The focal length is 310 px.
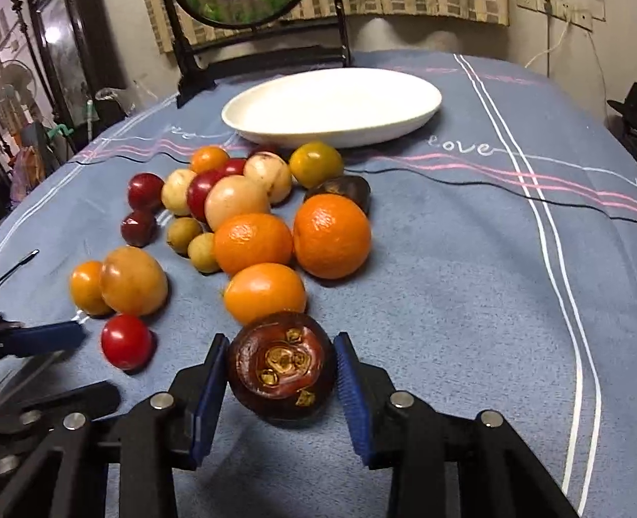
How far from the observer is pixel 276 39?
103.3 centimetres

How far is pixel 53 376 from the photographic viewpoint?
13.4cm

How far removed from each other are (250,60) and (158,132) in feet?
0.82

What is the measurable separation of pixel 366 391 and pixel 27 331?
7.50 inches

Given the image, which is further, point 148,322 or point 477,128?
point 477,128

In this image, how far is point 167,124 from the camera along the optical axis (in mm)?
453

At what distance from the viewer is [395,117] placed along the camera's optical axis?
31.8cm

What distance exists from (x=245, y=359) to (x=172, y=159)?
30.3cm

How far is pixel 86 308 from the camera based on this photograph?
0.16 m

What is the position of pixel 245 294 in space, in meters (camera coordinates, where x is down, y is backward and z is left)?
(0.016, -0.141, 0.034)

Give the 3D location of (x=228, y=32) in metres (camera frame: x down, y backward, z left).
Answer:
(-0.973, -1.023, 0.351)

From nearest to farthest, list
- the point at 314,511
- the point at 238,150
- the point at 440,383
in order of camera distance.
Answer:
the point at 314,511, the point at 440,383, the point at 238,150

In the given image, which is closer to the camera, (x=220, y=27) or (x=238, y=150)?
(x=238, y=150)

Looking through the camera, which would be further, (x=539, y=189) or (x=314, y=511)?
(x=539, y=189)

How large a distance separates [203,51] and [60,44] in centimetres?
146.1

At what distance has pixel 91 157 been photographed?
0.40m

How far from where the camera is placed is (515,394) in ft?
0.36

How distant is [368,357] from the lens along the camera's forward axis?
0.451 ft

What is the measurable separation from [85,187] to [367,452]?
0.45m

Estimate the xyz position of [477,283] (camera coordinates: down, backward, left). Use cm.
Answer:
(1.3, -15.5, -8.8)

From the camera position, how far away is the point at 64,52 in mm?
969

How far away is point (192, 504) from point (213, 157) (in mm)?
252

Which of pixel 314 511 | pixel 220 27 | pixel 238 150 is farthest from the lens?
pixel 220 27
